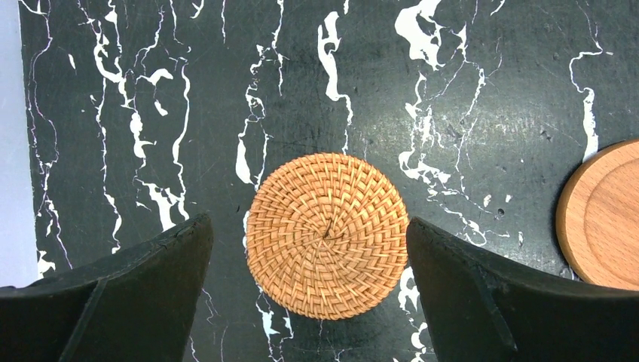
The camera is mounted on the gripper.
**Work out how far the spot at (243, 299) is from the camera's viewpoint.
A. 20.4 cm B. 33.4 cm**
A

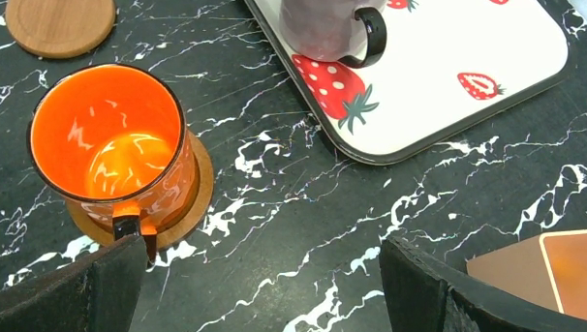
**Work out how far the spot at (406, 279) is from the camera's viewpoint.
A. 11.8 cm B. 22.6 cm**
A

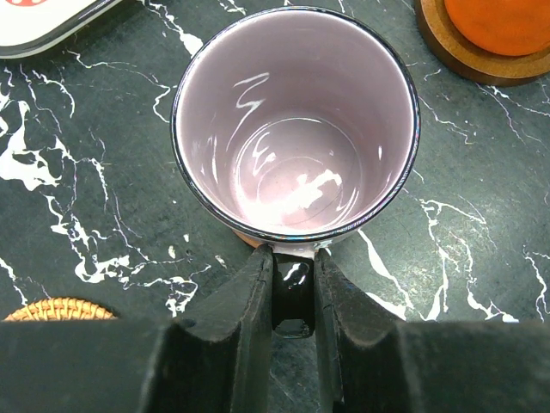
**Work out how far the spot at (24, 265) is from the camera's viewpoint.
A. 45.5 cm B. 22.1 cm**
B

